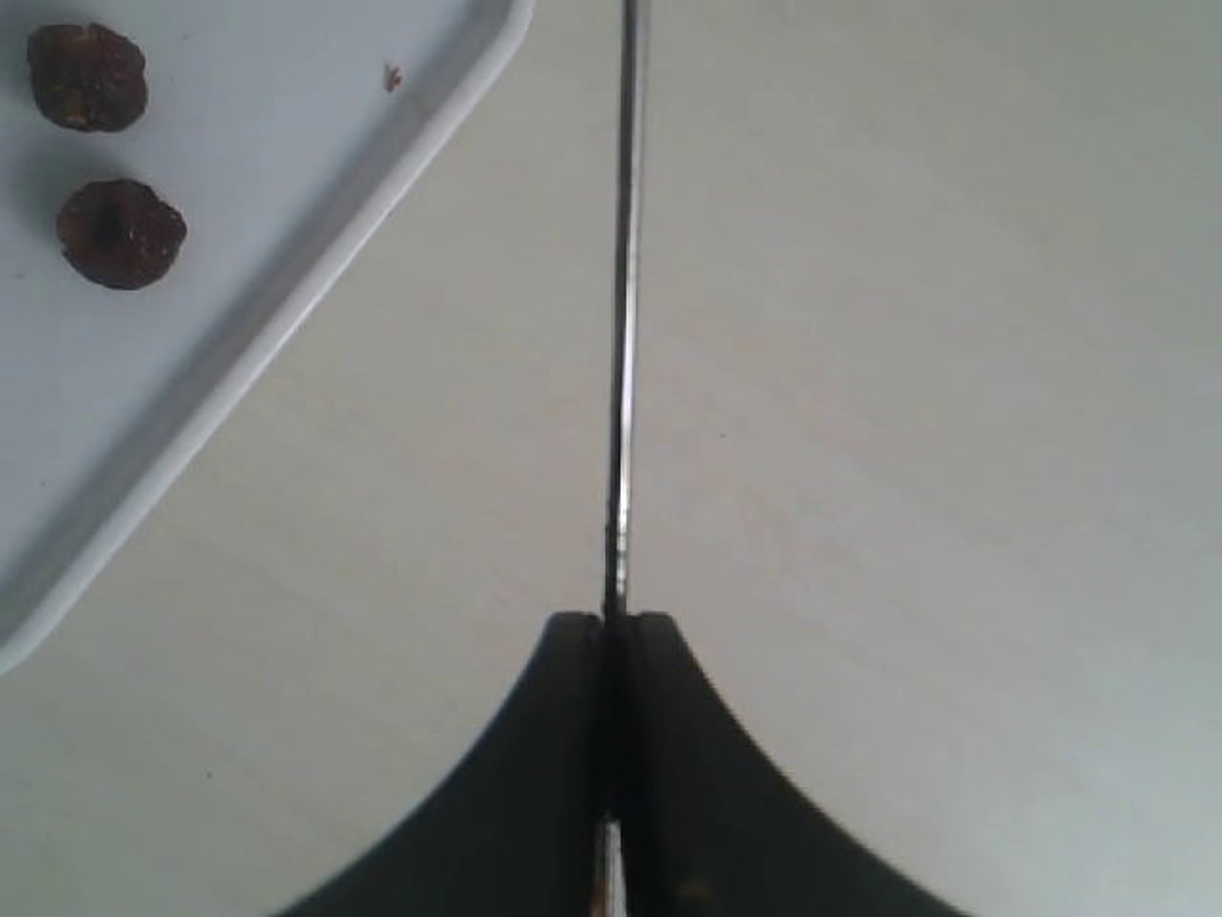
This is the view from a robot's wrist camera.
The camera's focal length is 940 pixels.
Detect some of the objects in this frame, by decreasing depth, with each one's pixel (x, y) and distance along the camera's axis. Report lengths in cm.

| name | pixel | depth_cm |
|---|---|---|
| white tray | [285, 132] | 25.6 |
| dried red date | [117, 234] | 23.6 |
| dried red date | [83, 77] | 23.1 |

